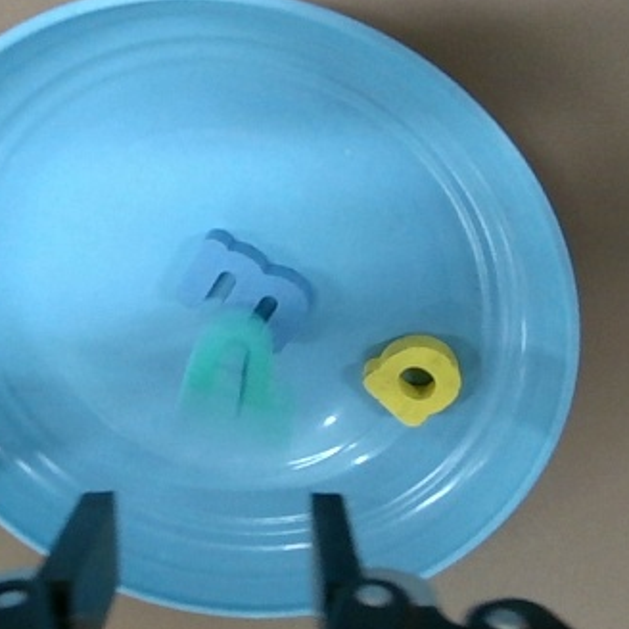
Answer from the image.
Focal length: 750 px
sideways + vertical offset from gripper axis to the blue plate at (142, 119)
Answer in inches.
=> Left: 0.8in, then up: 3.7in.
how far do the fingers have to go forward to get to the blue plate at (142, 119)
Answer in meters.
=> 0.045m.
